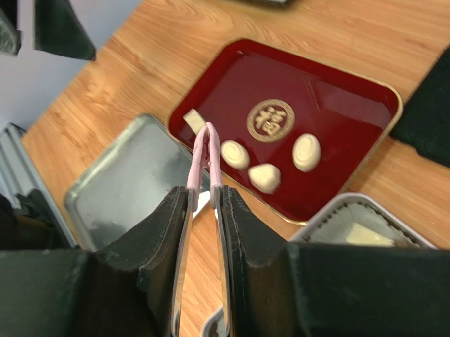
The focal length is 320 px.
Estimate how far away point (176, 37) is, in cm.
52.1
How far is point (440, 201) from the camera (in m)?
0.27
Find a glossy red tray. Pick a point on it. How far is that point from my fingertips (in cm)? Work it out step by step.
Where the fingertips would meet: at (200, 195), depth ≈ 14.9 cm
Glossy red tray: at (330, 104), depth ≈ 35.1 cm
Forward = object depth − fingertip depth = 35.1 − 14.9 = 20.2 cm
Right of the fingertips ≈ 14.2 cm
Down from the fingertips ≈ -7.7 cm
Total distance = √(forward² + right² + down²) = √(20.2² + 14.2² + (-7.7)²) = 25.9 cm
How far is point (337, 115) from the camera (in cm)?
34.3
